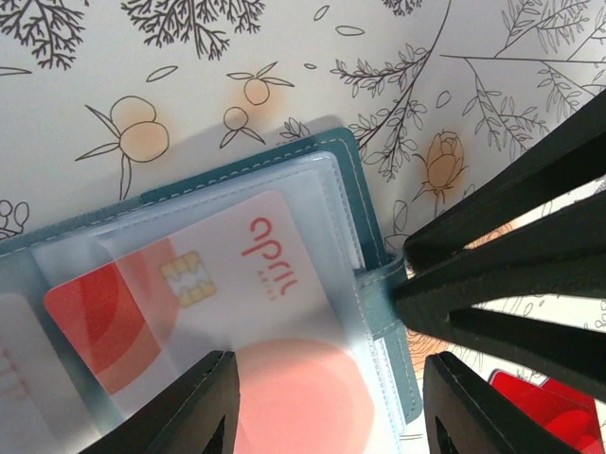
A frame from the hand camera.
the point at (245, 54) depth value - 4.0in.
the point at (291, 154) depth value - 4.4in.
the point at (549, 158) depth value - 3.9in.
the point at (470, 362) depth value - 6.1in.
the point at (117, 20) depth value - 3.6in.
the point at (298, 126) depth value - 4.4in.
